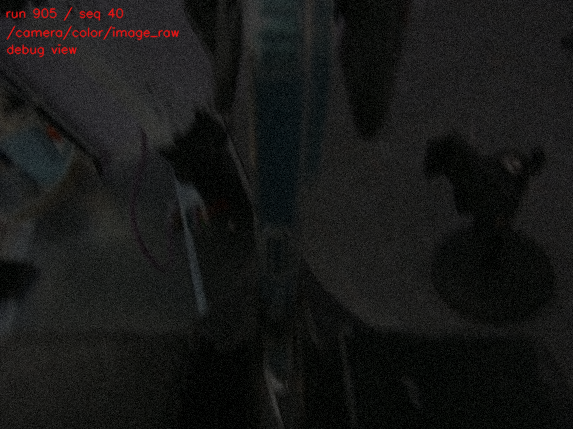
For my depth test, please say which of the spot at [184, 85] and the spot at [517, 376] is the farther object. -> The spot at [184, 85]
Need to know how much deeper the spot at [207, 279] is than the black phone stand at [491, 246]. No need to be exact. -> About 17 cm
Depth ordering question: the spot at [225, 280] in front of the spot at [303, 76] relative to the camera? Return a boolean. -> False
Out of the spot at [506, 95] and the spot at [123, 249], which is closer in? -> The spot at [506, 95]
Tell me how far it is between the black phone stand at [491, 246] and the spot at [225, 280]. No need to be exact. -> About 33 cm
